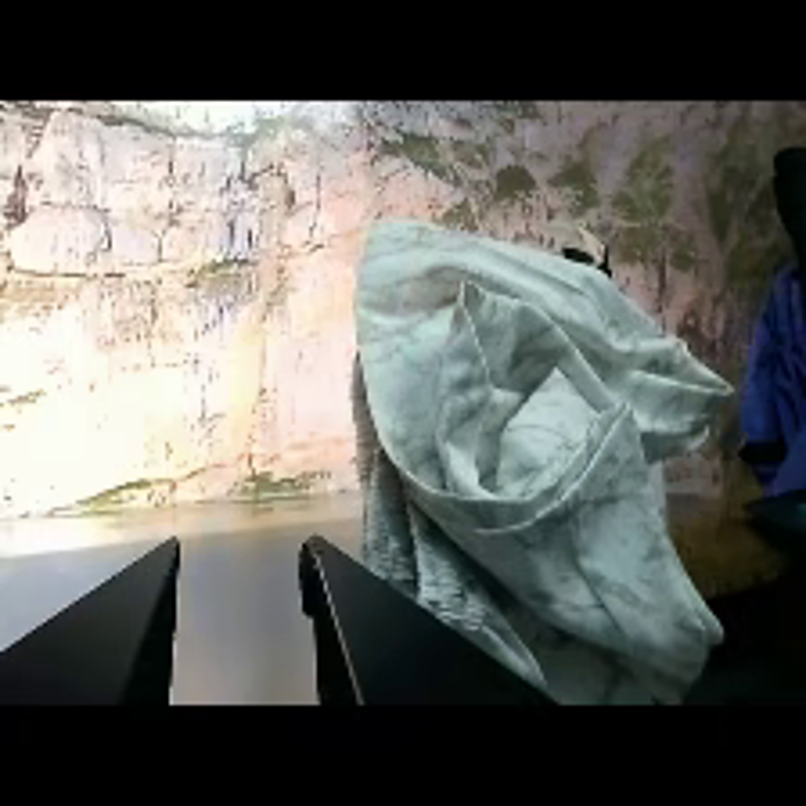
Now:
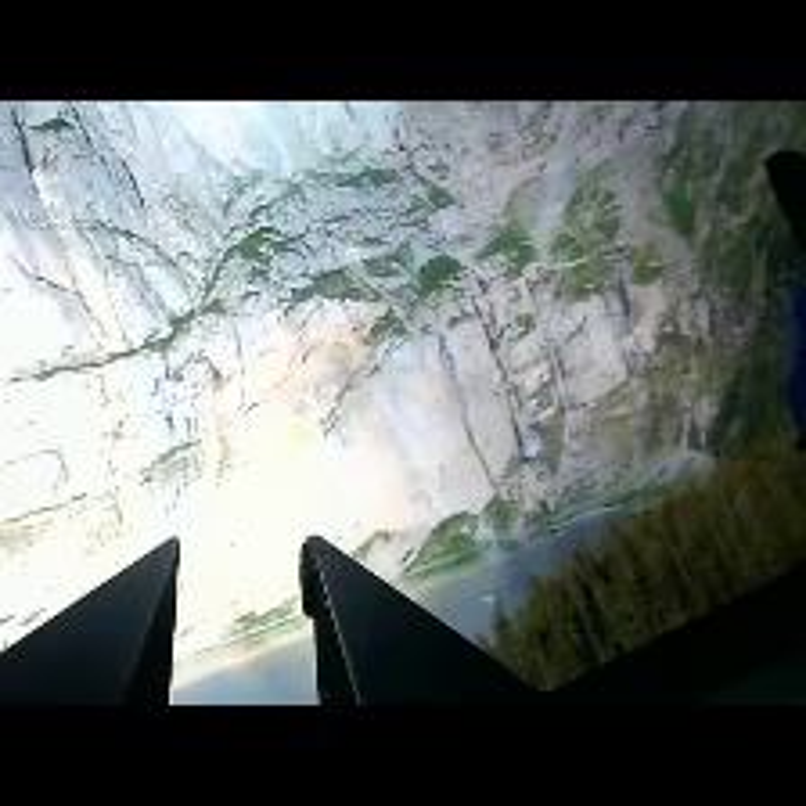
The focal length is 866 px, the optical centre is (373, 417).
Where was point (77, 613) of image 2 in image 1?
on the gripper
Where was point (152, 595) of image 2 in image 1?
on the gripper
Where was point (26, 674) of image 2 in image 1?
on the gripper
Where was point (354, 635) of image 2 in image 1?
on the gripper
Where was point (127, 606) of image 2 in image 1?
on the gripper
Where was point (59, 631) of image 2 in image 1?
on the gripper
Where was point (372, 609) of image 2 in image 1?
on the gripper
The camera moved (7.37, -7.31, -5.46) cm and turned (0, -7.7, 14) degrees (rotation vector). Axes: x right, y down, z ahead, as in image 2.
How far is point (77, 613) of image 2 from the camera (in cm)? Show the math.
Match in image 1: it moves with the camera, so can't triangulate
Estimated depth ~ 12.0 cm
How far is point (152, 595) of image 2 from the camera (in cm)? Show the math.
Match in image 1: it moves with the camera, so can't triangulate
Estimated depth ~ 13.3 cm
